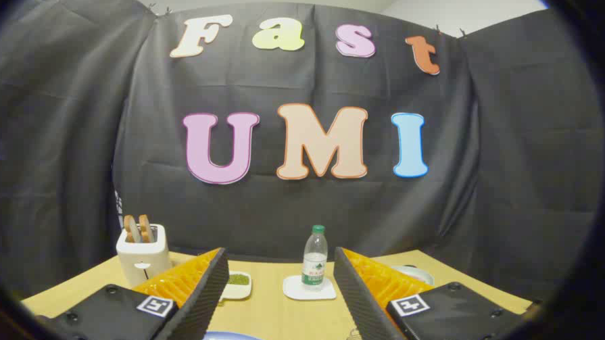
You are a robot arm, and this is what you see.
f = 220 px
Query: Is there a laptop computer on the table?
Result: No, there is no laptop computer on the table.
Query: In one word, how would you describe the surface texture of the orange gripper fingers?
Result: Ridged
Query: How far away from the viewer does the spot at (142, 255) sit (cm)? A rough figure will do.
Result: 37 centimeters.
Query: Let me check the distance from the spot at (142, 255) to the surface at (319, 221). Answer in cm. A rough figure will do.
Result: 58 centimeters.
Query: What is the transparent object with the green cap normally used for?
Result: Holding a drink
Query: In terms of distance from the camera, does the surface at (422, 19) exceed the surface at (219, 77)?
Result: Yes.
